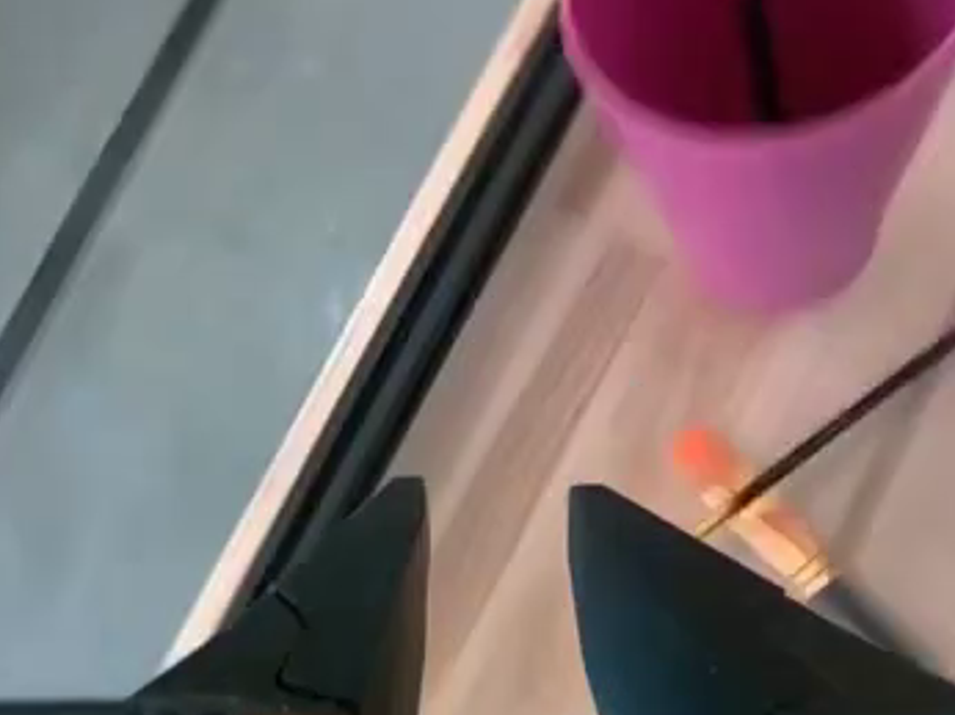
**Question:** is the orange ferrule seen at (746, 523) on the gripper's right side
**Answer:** Yes.

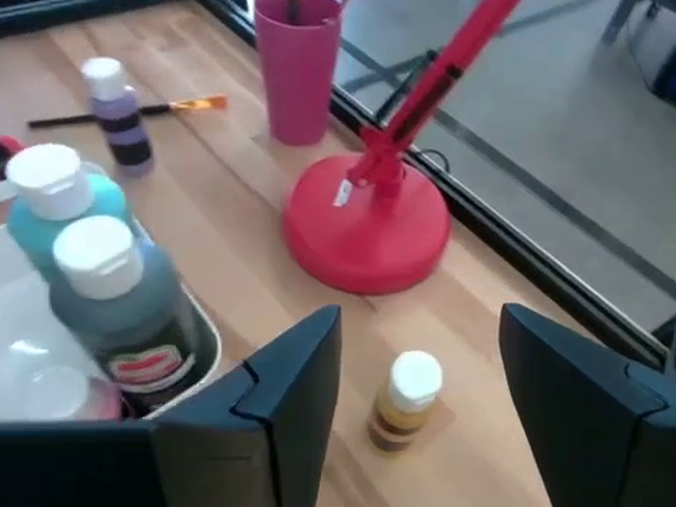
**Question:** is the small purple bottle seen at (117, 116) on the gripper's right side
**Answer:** No.

